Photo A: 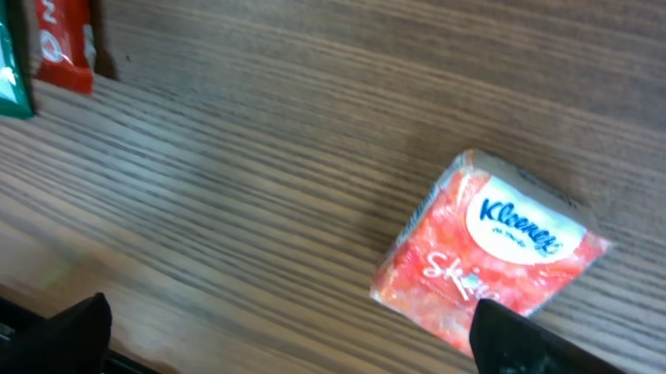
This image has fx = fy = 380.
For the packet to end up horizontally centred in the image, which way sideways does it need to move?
Left.
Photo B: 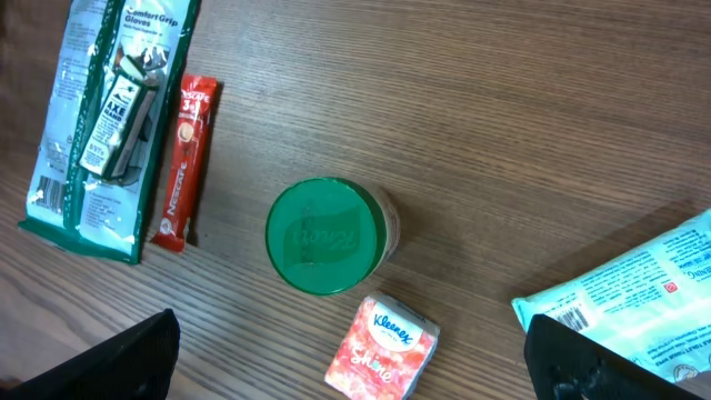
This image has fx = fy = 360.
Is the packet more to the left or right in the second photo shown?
Left.
